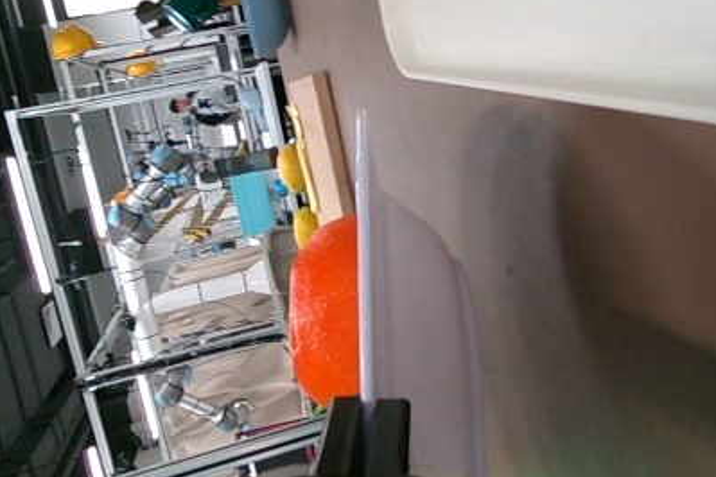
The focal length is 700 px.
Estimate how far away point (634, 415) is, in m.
0.229
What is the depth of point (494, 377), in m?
0.371
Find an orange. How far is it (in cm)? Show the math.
Location: (327, 309)
Opposite edges: (324, 225), (324, 406)
Size in pixels = 406 - 225 = 181 px
Actual size ≈ 6.3 cm
Distance from the camera = focal length · actual size / size in pixels = 700 · 6.3 / 181 = 24.4 cm
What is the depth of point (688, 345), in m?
0.190
